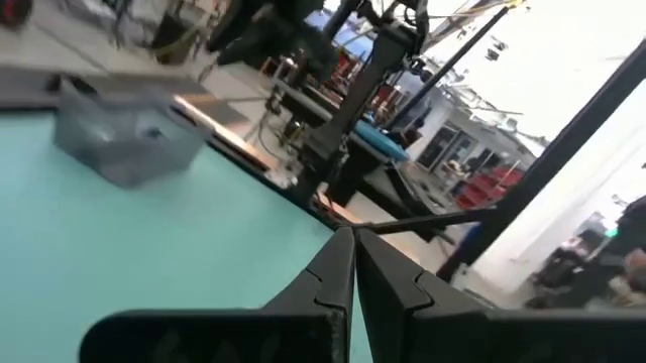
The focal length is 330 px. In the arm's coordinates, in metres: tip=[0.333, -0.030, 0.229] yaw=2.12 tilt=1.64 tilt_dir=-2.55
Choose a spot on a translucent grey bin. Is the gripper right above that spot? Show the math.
Translucent grey bin: at (126, 135)
Going straight down, the gripper lands: below the picture
Gap right in the picture ≈ -0.221 m
Gap up in the picture ≈ 0.334 m
Picture right, in the arm's axes = (cos(yaw), sin(yaw)) = (cos(2.12), sin(2.12)) = (-0.522, 0.853)
Picture up, in the arm's axes = (-sin(yaw), cos(yaw)) = (-0.853, -0.522)
Move = gap right · picture right + gap up · picture up = -0.221 · (-0.522, 0.853) + 0.334 · (-0.853, -0.522) = (-0.170, -0.363) m
Target = tip + move = (0.333, -0.030) + (-0.170, -0.363) = (0.163, -0.393) m
Distance to move = √((-0.170)² + (-0.363)²) = 0.401 m
Lined up (within 0.02 m)? 0.401 ≥ 0.02, so no
